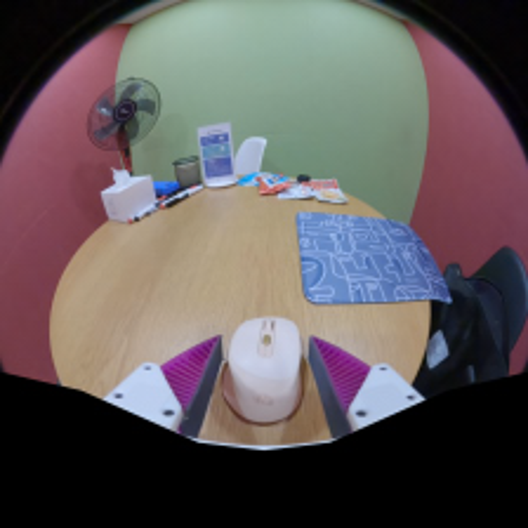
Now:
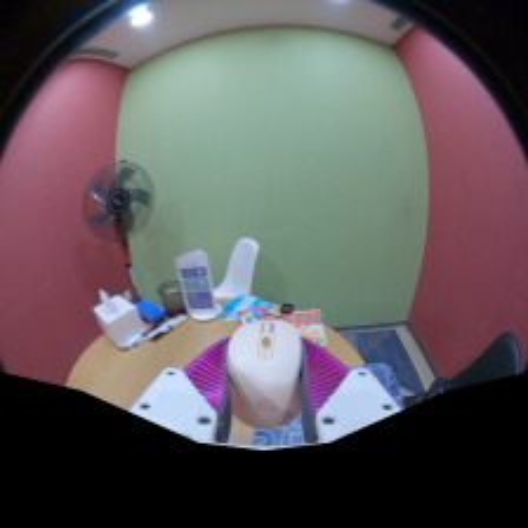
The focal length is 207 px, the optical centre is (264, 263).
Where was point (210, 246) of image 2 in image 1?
hidden
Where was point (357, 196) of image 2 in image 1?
[359, 112]
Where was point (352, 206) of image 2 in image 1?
[355, 120]
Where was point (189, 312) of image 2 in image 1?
[205, 181]
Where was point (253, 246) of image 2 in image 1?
[261, 142]
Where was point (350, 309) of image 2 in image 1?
hidden
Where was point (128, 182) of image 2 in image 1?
[134, 95]
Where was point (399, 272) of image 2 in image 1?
[398, 189]
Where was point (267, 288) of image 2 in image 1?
hidden
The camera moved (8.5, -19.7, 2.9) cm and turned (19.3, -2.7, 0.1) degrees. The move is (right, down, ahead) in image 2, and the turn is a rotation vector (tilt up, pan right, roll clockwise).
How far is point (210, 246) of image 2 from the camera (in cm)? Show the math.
In image 1: hidden, so can't triangulate
Estimated depth: about 139.2 cm
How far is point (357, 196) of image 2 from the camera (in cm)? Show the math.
In image 1: (359, 112)
Lens distortion: too large to triangulate
Estimated depth: about 117.2 cm
